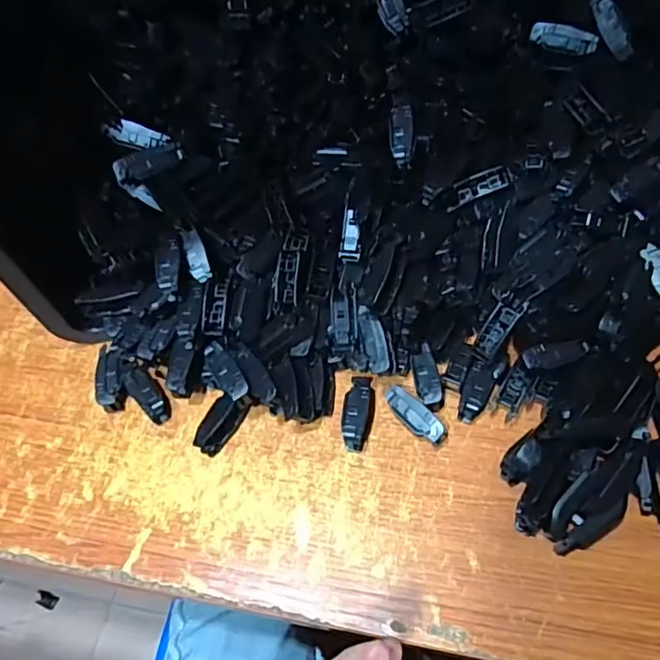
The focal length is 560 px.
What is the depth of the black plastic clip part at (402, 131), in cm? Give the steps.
Edge pixels: (402, 103), (402, 167)
True size ~ 4.6 cm
Size in the image = 167 - 103 = 64 px
Distance from the camera = focal length * true size / size in the image = 560 * 4.6 / 64 = 40.2 cm
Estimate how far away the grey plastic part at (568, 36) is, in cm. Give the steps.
Edge pixels: (529, 33), (597, 45)
True size ~ 5.1 cm
Size in the image = sqrt((597 - 529)**2 + (45 - 33)**2) = 69 px
Distance from the camera = focal length * true size / size in the image = 560 * 5.1 / 69 = 41.4 cm
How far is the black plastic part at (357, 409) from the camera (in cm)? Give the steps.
Edge pixels: (364, 376), (352, 451)
True size ~ 5.1 cm
Size in the image = sqrt((364 - 352)**2 + (451 - 376)**2) = 76 px
Distance from the camera = focal length * true size / size in the image = 560 * 5.1 / 76 = 37.6 cm
